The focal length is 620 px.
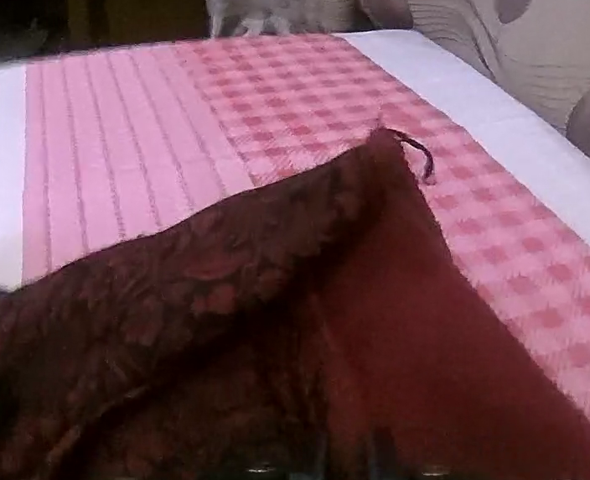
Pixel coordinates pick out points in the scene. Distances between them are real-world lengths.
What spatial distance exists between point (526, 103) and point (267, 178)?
25.7cm

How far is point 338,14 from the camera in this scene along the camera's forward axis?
26.33 inches

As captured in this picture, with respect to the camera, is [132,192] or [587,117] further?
[587,117]

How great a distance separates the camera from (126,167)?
1.245ft

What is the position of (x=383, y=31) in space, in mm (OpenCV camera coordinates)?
(88, -217, 617)

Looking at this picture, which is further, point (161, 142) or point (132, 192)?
point (161, 142)

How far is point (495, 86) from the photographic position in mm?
512

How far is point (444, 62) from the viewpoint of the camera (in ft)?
1.803

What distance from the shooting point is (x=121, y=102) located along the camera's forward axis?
460 mm

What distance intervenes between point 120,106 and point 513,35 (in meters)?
0.330

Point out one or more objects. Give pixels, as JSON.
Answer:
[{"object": "loose thread", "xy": [429, 164]}, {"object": "cloth", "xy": [206, 288]}]

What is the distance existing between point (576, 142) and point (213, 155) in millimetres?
270

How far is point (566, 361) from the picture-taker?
259mm

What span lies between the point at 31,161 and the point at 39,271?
0.403ft

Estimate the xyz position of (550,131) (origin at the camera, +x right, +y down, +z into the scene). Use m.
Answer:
(0.193, -0.086, 0.444)

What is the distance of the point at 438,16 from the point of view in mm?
582

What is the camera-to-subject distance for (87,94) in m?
0.475

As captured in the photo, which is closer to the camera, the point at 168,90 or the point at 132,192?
the point at 132,192
